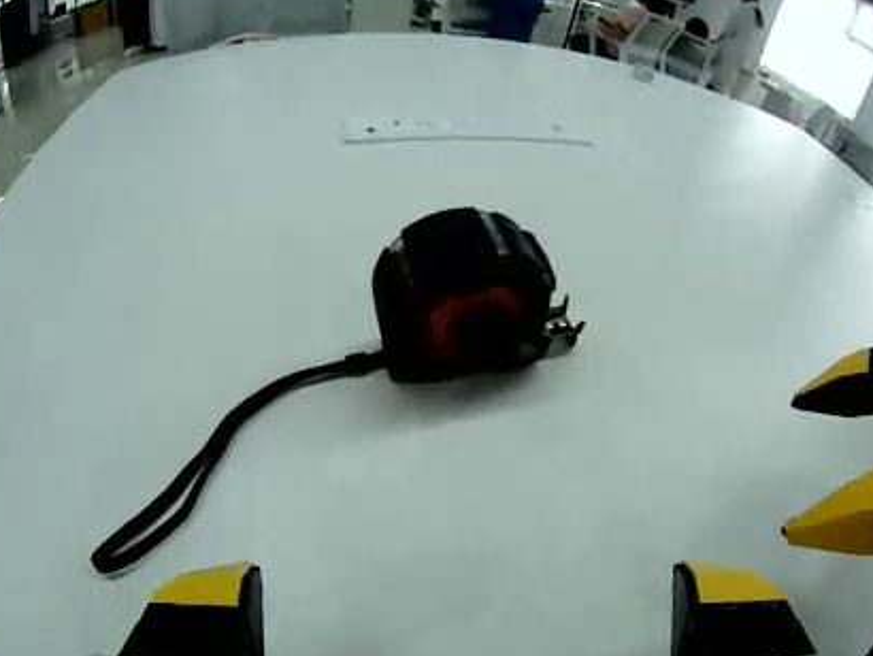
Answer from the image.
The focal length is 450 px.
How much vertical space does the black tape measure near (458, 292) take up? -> Around 8.4 cm
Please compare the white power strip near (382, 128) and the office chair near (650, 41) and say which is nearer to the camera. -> The white power strip
